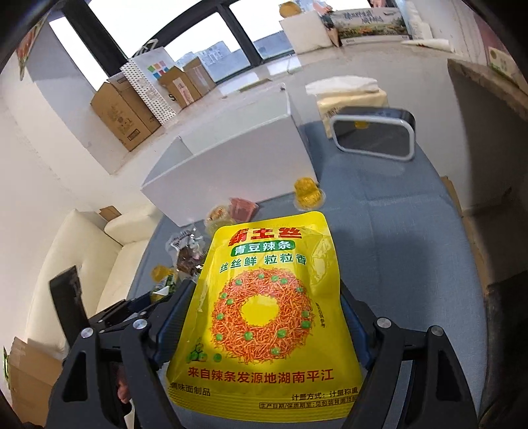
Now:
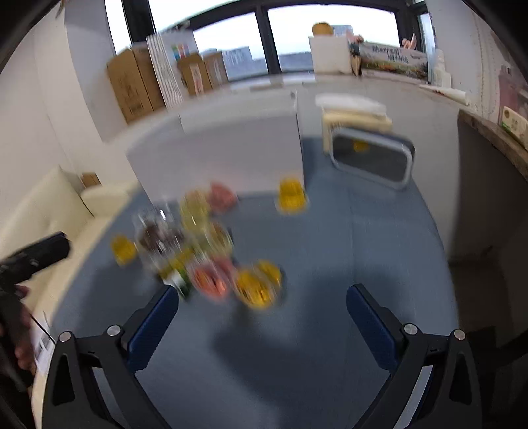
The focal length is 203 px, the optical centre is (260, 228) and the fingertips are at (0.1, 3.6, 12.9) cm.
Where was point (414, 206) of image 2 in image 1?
[425, 177]
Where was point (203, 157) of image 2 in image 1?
[216, 177]
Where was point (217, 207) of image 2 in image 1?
[241, 220]
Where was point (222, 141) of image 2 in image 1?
[229, 159]
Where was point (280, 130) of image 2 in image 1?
[282, 136]
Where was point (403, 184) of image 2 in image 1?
[410, 156]
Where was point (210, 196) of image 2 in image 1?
[233, 212]
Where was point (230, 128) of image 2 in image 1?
[232, 145]
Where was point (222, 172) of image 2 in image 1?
[238, 184]
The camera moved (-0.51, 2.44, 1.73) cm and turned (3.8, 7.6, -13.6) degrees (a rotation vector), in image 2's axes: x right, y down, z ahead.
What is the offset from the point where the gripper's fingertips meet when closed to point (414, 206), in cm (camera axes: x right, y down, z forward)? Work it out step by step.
Match in image 1: (425, 177)
Lens distortion: too large to triangulate
Depth by eye ≈ 22.1 cm
Right of the camera ≈ 21.4 cm
Down from the camera ≈ -3.0 cm
From the fingertips = (right, down, depth) - fingertips = (21.4, -3.0, 22.1) - (0.1, 3.6, 12.9) = (21.3, -6.6, 9.2) cm
Between the fingers? no
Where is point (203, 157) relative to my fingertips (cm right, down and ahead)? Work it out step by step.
Match in image 1: (216, 177)
Lens distortion: too large to triangulate
Depth by eye ≈ 26.3 cm
Right of the camera ≈ -7.9 cm
Down from the camera ≈ -9.9 cm
From the fingertips = (right, down, depth) - fingertips = (-7.9, -9.9, 26.3) - (0.1, 3.6, 12.9) = (-8.0, -13.5, 13.4) cm
Between the fingers? no
